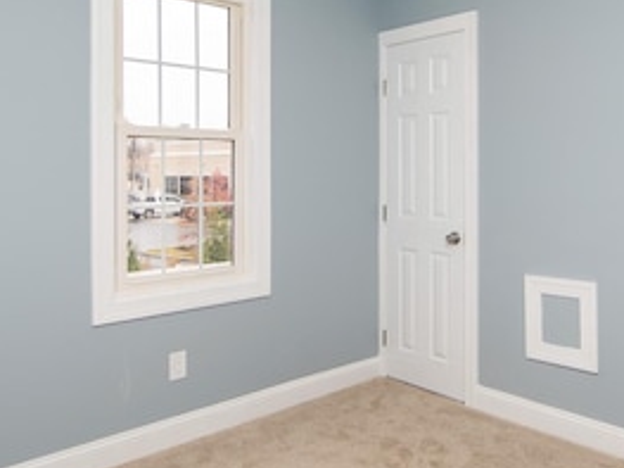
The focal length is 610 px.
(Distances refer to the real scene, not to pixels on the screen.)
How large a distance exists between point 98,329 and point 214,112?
48.3 inches

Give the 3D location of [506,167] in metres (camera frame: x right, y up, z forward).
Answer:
(1.08, 0.37, 3.22)

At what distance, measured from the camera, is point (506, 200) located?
324 cm

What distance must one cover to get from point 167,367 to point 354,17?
7.53 ft

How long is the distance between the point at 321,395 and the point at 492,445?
1.13m

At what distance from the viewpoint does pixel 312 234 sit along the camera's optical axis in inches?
146

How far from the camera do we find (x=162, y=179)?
10.7 ft

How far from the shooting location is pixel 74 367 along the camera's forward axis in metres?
2.97

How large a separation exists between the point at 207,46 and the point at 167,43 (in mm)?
228

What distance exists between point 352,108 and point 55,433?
7.53 feet

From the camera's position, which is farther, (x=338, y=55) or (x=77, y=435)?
(x=338, y=55)

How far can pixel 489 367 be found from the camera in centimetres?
339

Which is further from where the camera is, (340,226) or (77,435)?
(340,226)

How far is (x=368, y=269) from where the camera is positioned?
3985 mm

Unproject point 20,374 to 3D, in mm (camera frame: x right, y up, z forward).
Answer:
(-1176, -568, 2835)

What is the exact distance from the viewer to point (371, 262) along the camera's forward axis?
13.1 ft

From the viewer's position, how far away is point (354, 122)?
151 inches

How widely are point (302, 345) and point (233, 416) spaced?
548 millimetres

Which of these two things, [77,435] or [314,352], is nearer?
[77,435]

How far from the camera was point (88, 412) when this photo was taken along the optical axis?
9.89 feet

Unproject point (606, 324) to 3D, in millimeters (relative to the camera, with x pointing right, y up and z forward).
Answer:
(1428, -434, 2806)
